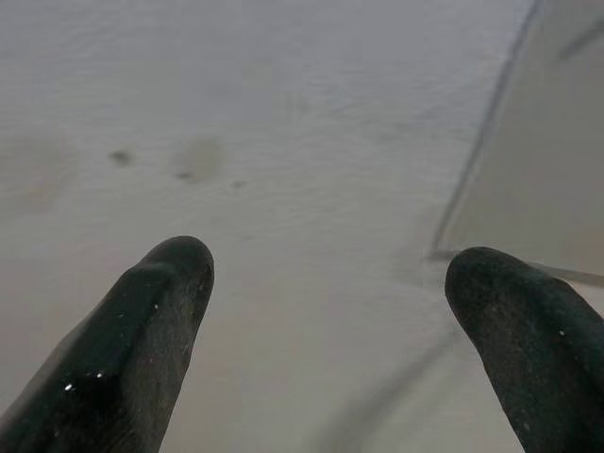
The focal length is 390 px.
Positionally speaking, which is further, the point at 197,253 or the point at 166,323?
the point at 197,253

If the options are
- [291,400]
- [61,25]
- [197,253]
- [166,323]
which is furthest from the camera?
[291,400]

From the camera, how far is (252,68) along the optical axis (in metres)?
0.20

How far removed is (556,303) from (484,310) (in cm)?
1.8

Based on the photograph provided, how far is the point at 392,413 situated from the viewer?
31.9 cm

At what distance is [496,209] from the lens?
239 mm

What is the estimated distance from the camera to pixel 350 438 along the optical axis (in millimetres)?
330

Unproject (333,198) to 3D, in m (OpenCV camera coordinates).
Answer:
(0.018, -0.016, 0.231)

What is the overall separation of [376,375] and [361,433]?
0.227 ft

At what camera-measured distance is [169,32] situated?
0.19 meters

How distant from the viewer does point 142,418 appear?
2.54 inches

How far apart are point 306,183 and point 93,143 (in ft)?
0.39

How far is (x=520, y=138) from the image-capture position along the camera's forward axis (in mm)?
219

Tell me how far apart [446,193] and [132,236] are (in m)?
0.19

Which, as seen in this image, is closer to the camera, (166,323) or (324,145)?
(166,323)

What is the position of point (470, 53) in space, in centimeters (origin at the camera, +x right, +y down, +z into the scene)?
(8.6, -8.9, 19.8)

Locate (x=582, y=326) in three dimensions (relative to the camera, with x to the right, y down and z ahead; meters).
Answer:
(0.047, 0.017, 0.064)

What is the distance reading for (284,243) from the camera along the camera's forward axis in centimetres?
24.2

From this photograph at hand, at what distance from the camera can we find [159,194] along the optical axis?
0.22 meters

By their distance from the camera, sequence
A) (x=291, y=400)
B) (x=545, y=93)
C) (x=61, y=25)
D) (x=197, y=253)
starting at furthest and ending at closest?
(x=291, y=400) → (x=545, y=93) → (x=61, y=25) → (x=197, y=253)

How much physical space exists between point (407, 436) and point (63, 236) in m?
0.31

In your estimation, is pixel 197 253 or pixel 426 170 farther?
pixel 426 170

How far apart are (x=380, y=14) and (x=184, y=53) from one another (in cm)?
9.9
